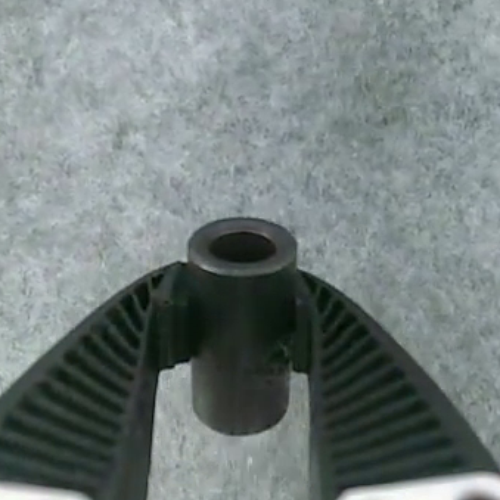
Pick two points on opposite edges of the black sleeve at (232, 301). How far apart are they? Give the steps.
Actual size ≈ 4.3 cm
Edge pixels: (226, 219), (242, 435)
Apparent size = √((242 − 226)² + (435 − 219)²) = 217 px
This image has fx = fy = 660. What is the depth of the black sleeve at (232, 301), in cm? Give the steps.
Distance from the camera = focal length × actual size / apparent size = 660 × 4.3 / 217 = 13.1 cm
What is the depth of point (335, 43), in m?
0.275
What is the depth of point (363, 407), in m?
0.094
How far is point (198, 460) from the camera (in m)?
0.252
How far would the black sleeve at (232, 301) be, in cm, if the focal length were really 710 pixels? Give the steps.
Distance from the camera = focal length × actual size / apparent size = 710 × 4.3 / 217 = 14.1 cm
